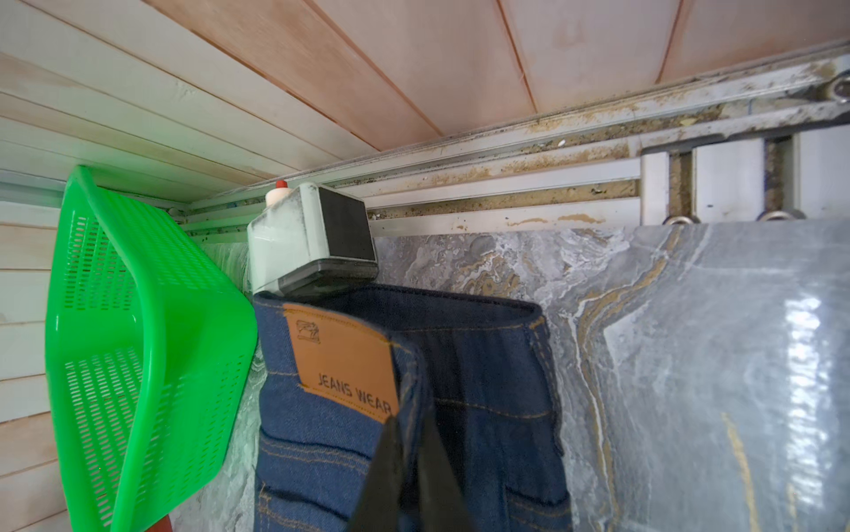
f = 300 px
Q: lateral delta fingertips to the denim located at <461, 370>
No need to be exact. Use a full sentence.
A: The lateral offset of the denim located at <461, 370> from the gripper fingertips is 3 centimeters right.
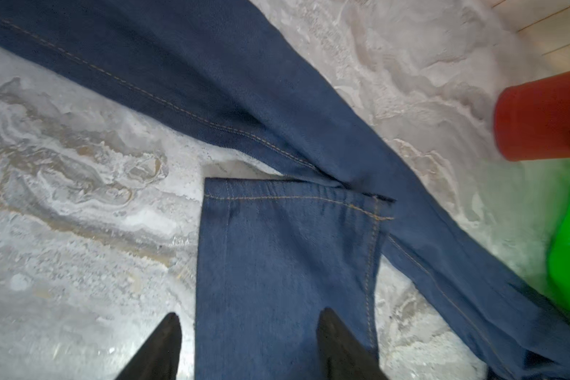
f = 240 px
Q: lateral delta fingertips to the denim located at <151, 31>
No need to be exact. Use a full sentence.
A: The lateral offset of the denim located at <151, 31> from the gripper fingertips is 7 centimeters left.
